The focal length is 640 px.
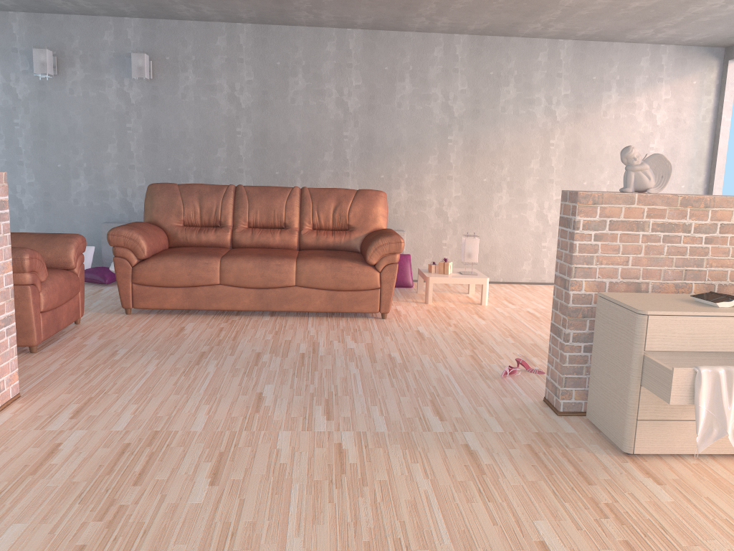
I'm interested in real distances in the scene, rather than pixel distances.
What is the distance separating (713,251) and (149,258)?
3665 mm

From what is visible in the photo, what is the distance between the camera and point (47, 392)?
3.10 m

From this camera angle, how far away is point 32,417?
110 inches

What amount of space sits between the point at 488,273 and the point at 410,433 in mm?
4104

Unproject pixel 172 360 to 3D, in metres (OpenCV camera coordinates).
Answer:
(-1.12, 0.49, 3.67)

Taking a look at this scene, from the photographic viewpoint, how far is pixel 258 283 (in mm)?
4724

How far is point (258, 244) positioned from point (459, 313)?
1746mm

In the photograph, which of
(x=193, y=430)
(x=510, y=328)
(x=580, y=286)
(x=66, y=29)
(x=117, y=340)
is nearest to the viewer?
(x=193, y=430)

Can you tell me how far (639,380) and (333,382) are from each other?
5.02ft

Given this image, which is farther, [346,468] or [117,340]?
[117,340]

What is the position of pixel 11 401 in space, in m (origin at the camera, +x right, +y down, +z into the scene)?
(-1.65, 0.58, 2.94)

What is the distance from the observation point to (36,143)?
20.1ft

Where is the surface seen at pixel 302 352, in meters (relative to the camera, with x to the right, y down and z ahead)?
(-0.40, 0.47, 3.92)

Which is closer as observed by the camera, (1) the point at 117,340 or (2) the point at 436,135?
(1) the point at 117,340

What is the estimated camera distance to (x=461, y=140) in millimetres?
6402

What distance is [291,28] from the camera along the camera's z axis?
241 inches

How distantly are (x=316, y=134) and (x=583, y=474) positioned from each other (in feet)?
15.2

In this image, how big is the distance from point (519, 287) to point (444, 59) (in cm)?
239

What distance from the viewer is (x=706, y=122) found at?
6.54 m

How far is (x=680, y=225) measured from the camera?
2.91 meters

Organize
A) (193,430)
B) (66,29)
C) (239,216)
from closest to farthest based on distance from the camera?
(193,430) < (239,216) < (66,29)

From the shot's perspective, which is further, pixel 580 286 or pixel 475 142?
pixel 475 142

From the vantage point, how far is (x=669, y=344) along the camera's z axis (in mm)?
2515
